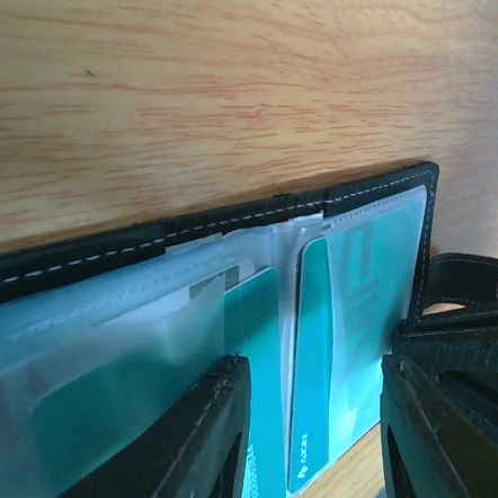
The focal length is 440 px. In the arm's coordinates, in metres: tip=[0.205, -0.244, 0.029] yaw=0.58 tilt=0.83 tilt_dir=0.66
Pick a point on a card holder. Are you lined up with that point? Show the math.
Card holder: at (73, 359)
Spot straight below the gripper: (269, 350)
Gap right in the picture: about -0.040 m
Gap up in the picture: about 0.019 m (as if seen from straight overhead; perspective puts the point's pixel below the landing spot)
Picture right, in the arm's axes = (cos(yaw), sin(yaw)) = (cos(0.58), sin(0.58)) = (0.836, 0.548)
Picture up, in the arm's axes = (-sin(yaw), cos(yaw)) = (-0.548, 0.836)
Move = gap right * picture right + gap up * picture up = -0.040 * (0.836, 0.548) + 0.019 * (-0.548, 0.836) = (-0.044, -0.006) m
New position = tip + move = (0.205, -0.244) + (-0.044, -0.006) = (0.161, -0.250) m
Length of the move = sqrt((-0.044)^2 + (-0.006)^2) = 0.044 m
Lined up (within 0.02 m)? 0.044 >= 0.02, so no
